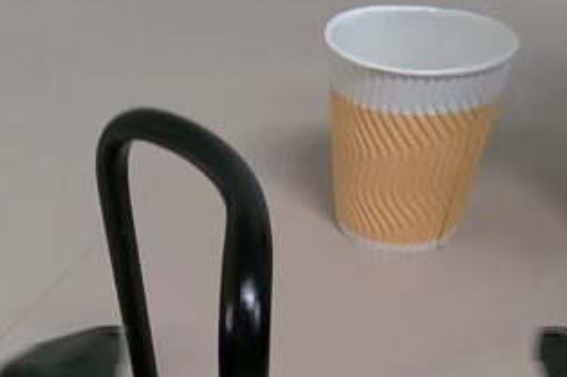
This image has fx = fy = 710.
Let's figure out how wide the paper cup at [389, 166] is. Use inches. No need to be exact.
Somewhere near 2 in.

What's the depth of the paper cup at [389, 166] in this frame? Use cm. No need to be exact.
Estimated at 27 cm.

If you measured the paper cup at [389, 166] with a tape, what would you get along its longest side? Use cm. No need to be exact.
Around 10 cm, longest side.

